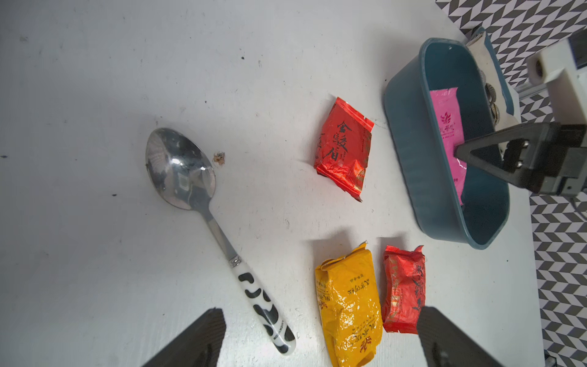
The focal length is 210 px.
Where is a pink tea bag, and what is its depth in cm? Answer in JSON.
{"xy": [445, 102], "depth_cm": 27.9}
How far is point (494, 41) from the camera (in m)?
0.515
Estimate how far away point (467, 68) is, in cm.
29.8
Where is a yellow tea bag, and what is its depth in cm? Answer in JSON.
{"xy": [347, 294], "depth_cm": 18.3}
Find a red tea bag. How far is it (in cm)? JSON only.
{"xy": [343, 149], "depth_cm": 20.4}
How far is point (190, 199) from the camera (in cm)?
14.1
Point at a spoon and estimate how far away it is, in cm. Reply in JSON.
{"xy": [180, 168], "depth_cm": 13.1}
